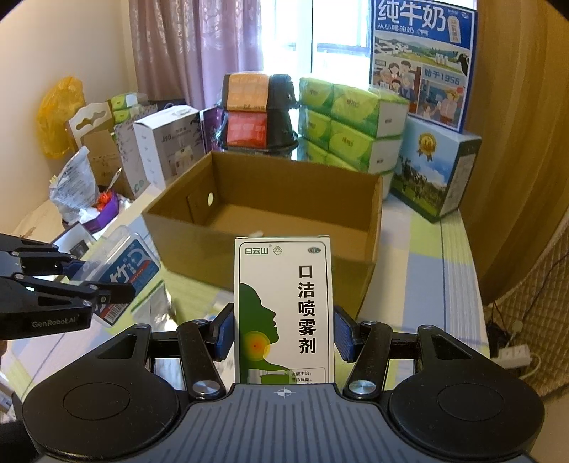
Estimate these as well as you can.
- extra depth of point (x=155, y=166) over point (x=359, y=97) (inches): 6
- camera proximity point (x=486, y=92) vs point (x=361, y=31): point (x=486, y=92)
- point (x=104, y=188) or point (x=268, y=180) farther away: point (x=104, y=188)
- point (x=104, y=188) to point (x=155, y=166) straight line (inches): 30
